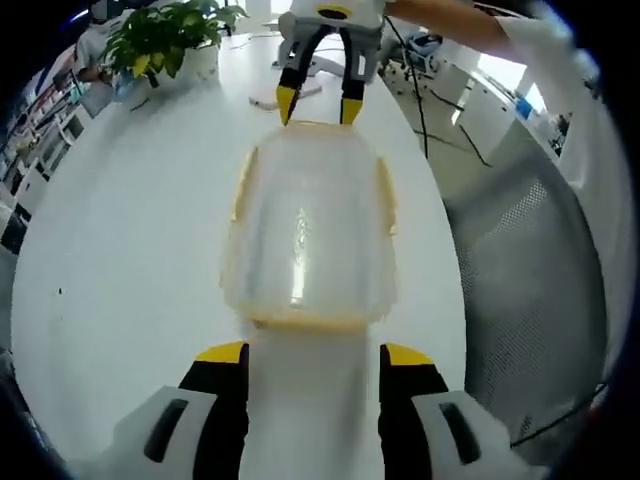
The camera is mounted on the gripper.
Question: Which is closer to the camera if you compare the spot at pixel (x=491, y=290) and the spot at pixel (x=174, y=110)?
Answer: the spot at pixel (x=491, y=290)

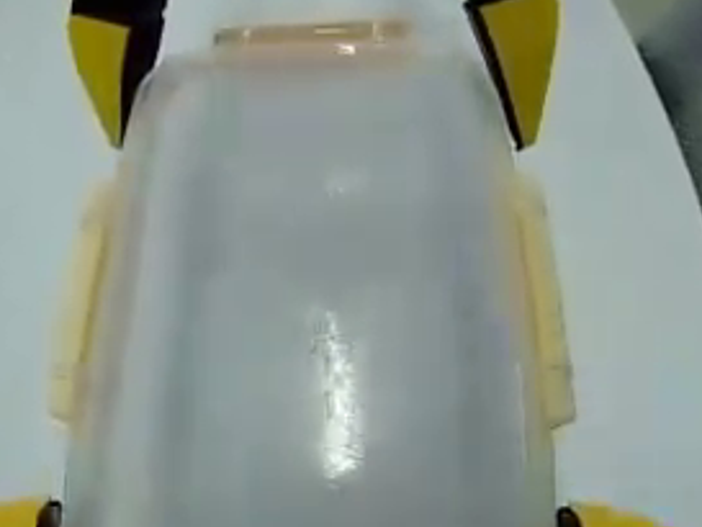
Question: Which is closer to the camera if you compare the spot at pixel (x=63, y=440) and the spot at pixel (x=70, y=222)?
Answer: the spot at pixel (x=63, y=440)

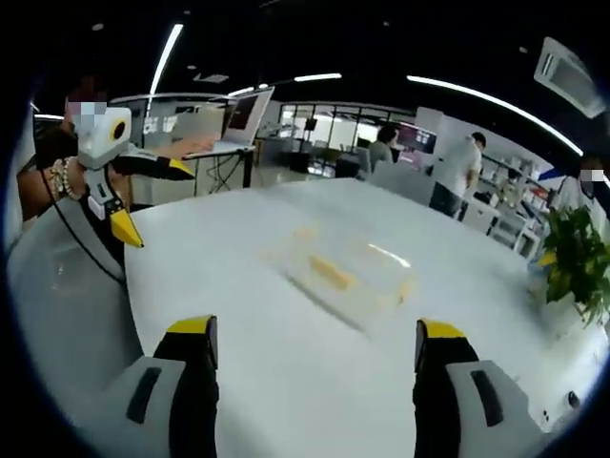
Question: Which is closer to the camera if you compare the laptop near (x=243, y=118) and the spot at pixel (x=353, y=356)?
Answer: the spot at pixel (x=353, y=356)

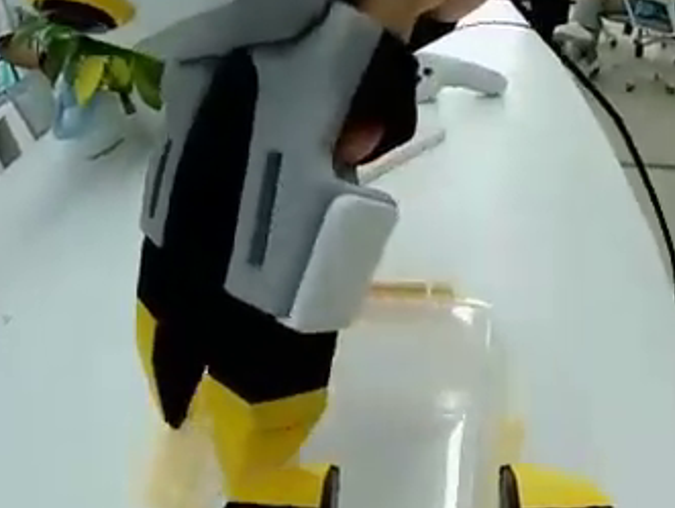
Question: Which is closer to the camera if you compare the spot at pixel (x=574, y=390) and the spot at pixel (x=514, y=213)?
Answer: the spot at pixel (x=574, y=390)

